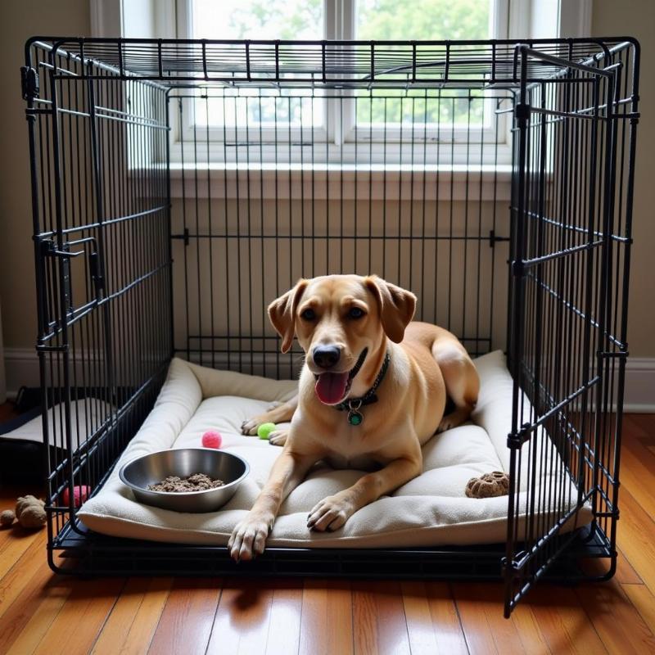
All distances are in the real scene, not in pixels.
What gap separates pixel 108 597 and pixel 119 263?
5.76 ft

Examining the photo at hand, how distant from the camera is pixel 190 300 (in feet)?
13.0

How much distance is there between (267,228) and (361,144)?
2.02 feet

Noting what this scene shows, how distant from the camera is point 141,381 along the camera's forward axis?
346 centimetres

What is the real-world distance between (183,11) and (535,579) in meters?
3.03

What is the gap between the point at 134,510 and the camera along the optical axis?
2.32 m

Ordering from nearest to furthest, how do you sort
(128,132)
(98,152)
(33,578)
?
(33,578)
(98,152)
(128,132)

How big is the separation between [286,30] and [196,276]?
1.22 m

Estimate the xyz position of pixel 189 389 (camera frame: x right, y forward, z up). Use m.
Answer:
(-0.57, 3.49, -0.26)

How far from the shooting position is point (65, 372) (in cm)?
225

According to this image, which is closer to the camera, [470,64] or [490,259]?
[470,64]

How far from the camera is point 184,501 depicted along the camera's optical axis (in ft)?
7.79

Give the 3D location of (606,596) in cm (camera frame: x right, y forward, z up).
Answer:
(73, 220, -70)

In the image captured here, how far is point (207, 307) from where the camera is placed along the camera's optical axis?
3975 mm

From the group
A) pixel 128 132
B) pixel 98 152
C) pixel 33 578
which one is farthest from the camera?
pixel 128 132

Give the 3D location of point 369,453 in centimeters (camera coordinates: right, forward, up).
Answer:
(13, 263, -39)

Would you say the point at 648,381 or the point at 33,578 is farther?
the point at 648,381

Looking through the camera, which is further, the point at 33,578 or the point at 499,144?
the point at 499,144

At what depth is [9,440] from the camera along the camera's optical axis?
2934 millimetres

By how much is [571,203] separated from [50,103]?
85.6 inches

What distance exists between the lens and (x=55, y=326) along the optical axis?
89.9 inches

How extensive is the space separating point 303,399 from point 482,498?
0.63 metres

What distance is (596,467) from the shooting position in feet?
7.78
